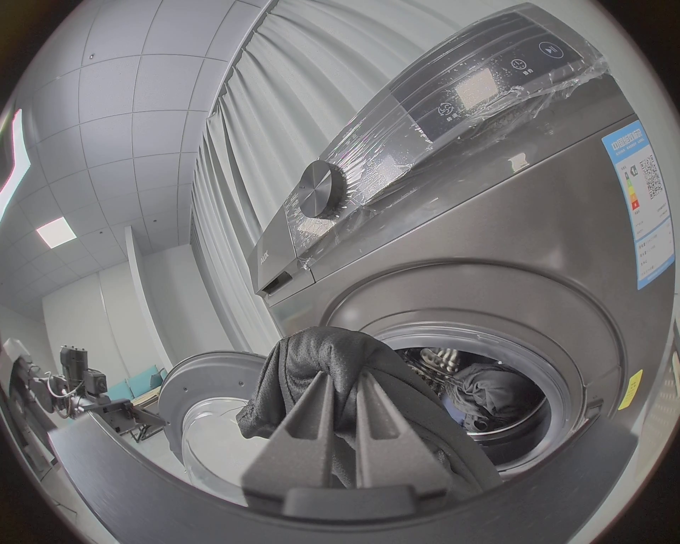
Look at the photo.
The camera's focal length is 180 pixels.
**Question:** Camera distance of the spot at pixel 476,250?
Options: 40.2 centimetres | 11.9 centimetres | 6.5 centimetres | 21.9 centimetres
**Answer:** 11.9 centimetres

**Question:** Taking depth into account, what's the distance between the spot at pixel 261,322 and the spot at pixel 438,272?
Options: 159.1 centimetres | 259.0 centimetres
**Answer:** 159.1 centimetres

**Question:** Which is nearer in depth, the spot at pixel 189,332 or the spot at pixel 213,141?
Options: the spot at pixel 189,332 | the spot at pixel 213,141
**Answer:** the spot at pixel 213,141

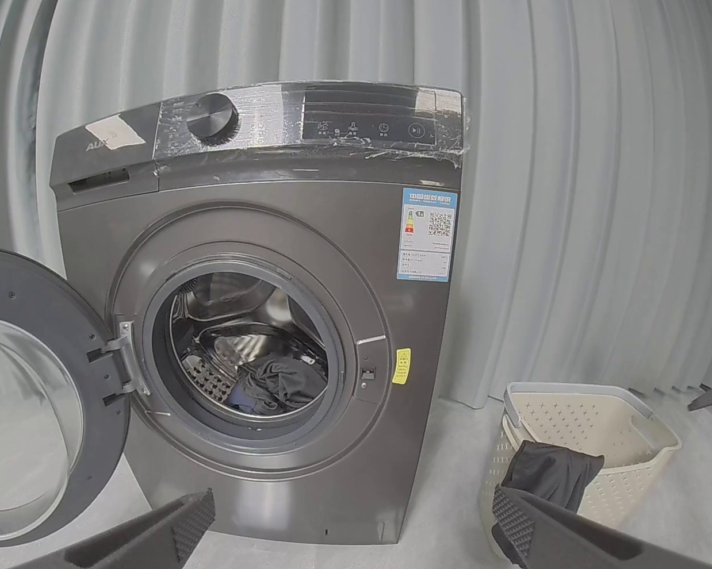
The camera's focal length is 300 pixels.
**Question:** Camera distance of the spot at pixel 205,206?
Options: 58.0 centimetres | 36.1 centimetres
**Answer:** 36.1 centimetres

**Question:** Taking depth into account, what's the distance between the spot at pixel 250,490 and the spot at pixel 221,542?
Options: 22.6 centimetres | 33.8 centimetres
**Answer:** 22.6 centimetres

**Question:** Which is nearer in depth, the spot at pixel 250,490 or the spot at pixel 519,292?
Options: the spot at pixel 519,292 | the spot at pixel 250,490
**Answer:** the spot at pixel 250,490

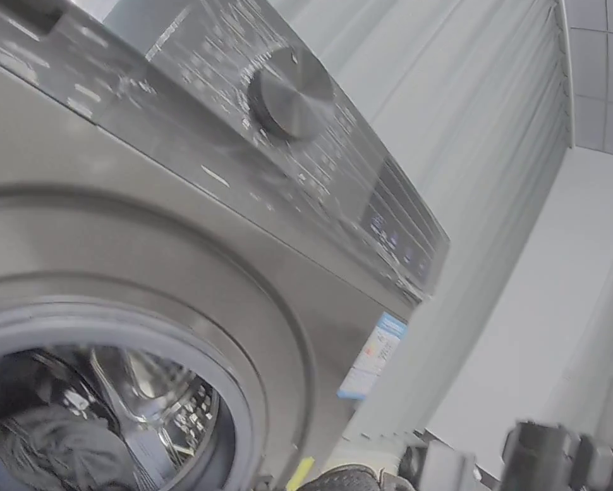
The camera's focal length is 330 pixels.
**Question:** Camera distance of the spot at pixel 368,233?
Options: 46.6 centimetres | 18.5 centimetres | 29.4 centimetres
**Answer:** 29.4 centimetres

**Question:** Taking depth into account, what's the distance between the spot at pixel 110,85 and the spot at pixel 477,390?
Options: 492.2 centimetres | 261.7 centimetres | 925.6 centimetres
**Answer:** 261.7 centimetres

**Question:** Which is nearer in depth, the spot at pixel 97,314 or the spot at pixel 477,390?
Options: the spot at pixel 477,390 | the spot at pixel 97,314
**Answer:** the spot at pixel 97,314

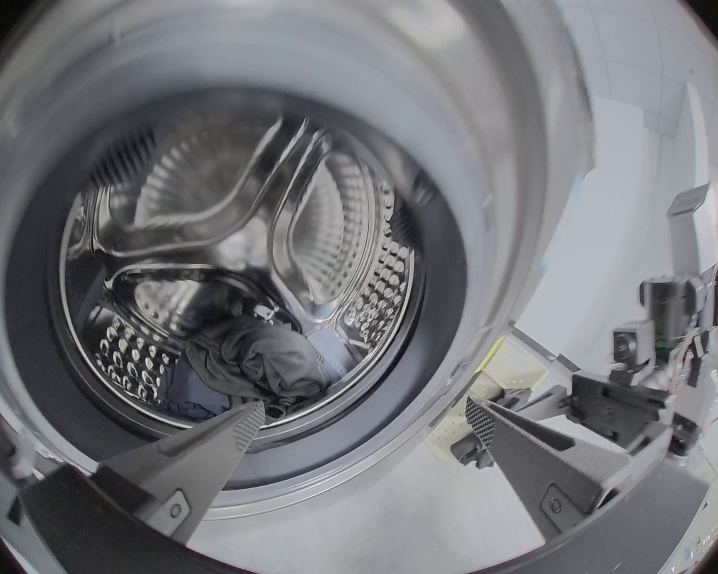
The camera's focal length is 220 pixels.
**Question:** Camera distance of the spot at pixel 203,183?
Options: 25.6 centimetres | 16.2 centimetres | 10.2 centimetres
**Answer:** 25.6 centimetres

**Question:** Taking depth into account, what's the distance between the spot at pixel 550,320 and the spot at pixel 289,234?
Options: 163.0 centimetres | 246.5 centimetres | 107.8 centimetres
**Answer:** 246.5 centimetres

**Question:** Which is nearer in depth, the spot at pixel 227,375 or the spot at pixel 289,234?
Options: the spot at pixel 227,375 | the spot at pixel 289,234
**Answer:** the spot at pixel 227,375

